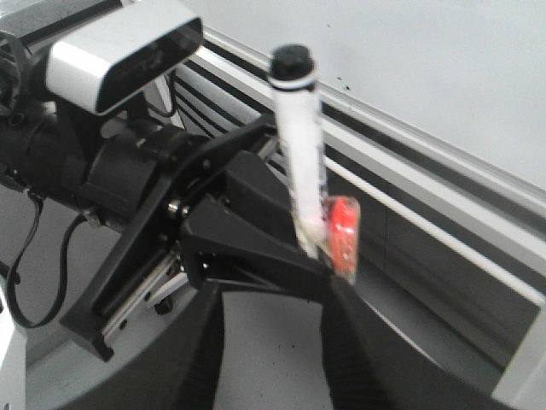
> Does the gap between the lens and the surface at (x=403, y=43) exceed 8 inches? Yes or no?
yes
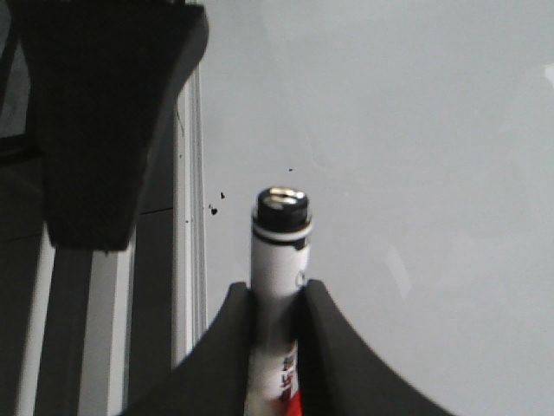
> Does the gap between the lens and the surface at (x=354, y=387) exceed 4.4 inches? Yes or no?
no
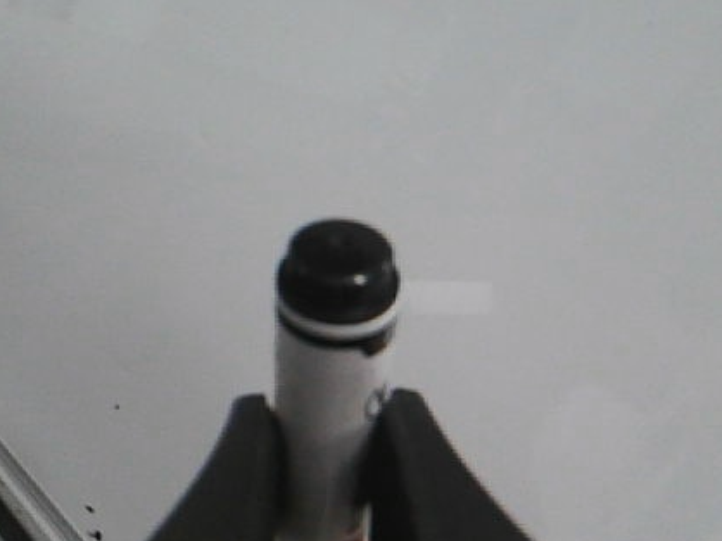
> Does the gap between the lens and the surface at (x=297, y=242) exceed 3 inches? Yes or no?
yes
